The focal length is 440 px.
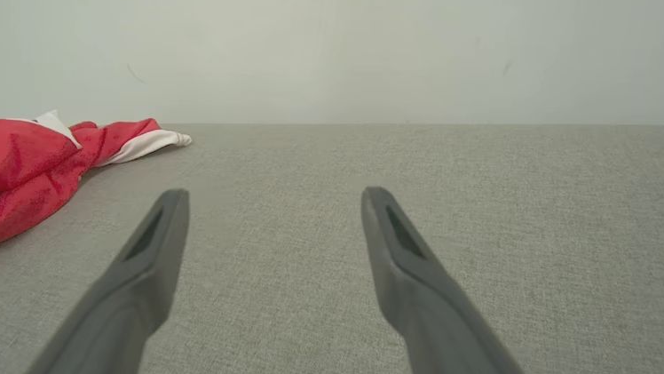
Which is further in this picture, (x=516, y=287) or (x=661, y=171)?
(x=661, y=171)

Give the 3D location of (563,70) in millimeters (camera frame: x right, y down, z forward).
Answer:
(257, -130, 497)

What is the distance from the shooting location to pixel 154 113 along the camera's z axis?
72.1cm

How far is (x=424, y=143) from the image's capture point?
0.38 meters

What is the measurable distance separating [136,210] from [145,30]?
424mm

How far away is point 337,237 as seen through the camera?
0.901ft

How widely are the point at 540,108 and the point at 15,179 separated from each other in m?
0.55

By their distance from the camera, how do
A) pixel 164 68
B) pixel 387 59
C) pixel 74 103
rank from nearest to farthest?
1. pixel 387 59
2. pixel 164 68
3. pixel 74 103

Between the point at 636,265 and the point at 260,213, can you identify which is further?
the point at 260,213

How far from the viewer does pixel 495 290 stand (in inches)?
8.97

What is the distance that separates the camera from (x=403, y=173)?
0.33 metres

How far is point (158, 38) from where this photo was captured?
63.8 centimetres

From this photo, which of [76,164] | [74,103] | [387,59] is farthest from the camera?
[74,103]

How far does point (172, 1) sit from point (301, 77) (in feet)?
0.73

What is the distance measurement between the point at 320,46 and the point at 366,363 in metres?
0.45

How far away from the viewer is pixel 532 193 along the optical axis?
291 mm

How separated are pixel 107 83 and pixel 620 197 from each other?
743mm

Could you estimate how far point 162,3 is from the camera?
1.983ft

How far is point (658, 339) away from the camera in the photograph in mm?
195

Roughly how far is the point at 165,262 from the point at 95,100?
797 millimetres

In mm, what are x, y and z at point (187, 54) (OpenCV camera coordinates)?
(-219, -203, 637)

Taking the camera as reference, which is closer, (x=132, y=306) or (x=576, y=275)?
(x=132, y=306)

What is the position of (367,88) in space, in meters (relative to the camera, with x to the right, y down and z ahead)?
(0.048, -0.132, 0.579)
